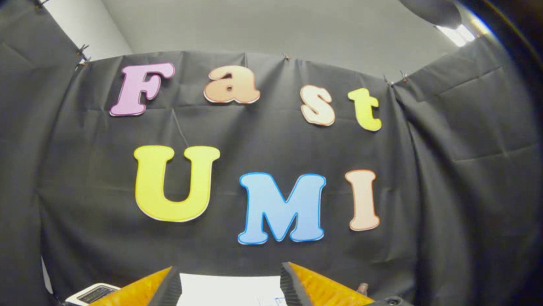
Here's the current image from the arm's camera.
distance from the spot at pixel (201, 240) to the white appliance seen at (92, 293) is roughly 47.0 centimeters
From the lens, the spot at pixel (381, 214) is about 86.8 centimeters away.
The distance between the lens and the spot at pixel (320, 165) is 90.3 centimeters.
